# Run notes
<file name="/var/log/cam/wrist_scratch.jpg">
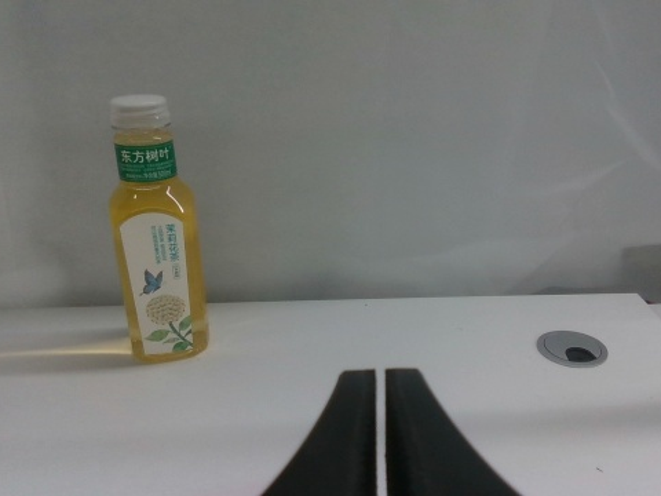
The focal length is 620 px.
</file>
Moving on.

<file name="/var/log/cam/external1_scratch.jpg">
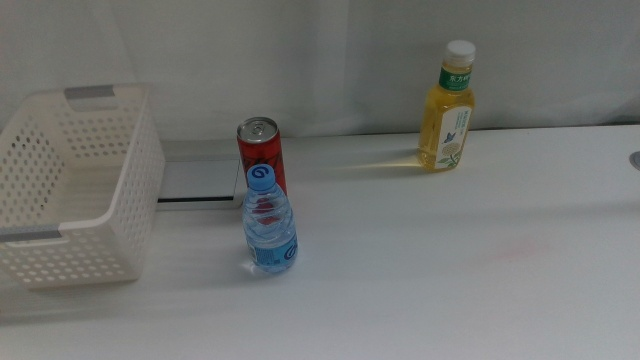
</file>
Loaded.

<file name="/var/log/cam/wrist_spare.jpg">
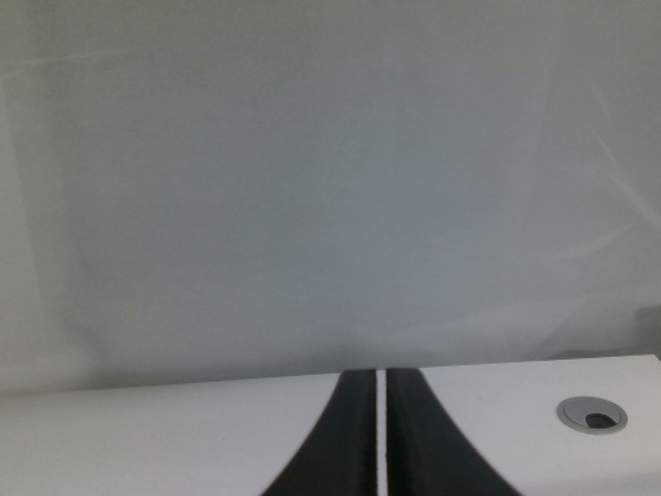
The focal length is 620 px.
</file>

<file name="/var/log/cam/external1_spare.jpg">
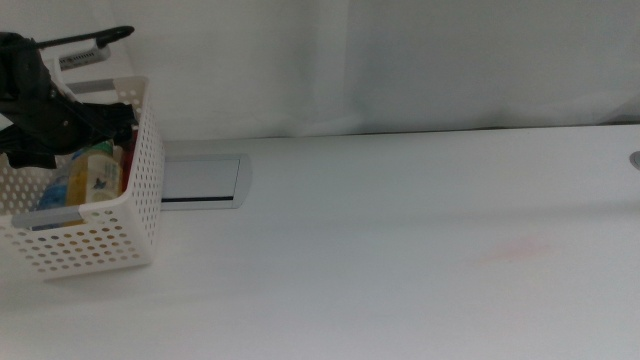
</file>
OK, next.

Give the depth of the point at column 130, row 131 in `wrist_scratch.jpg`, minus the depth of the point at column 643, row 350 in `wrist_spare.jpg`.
-21.3 cm

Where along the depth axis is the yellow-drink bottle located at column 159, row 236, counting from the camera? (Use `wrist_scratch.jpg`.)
~47.7 cm

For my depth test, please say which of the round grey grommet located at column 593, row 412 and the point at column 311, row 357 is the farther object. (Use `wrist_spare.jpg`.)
the point at column 311, row 357

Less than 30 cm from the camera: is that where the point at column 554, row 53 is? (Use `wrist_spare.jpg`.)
no

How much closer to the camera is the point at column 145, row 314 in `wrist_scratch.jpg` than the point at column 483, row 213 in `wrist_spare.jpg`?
11.1 cm

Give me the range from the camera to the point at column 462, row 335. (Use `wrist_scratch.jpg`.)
~55.6 cm

